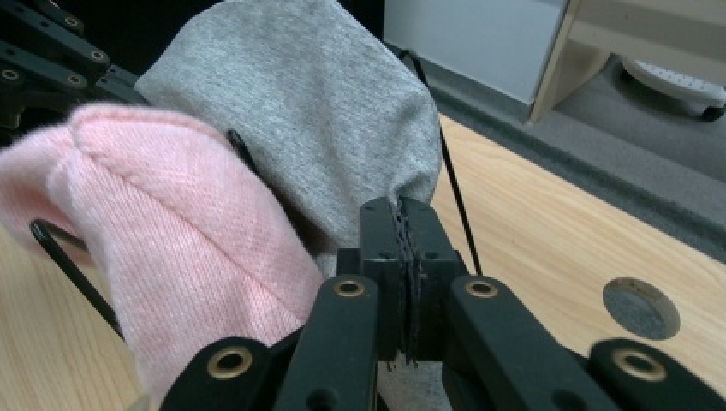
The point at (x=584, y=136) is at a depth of 131.9 centimeters.
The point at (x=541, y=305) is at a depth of 27.4 centimeters.
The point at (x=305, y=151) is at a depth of 14.4 centimeters.
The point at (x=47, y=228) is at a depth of 10.7 centimeters.
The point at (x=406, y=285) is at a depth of 8.6 centimeters.
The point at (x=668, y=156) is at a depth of 122.8 centimeters.
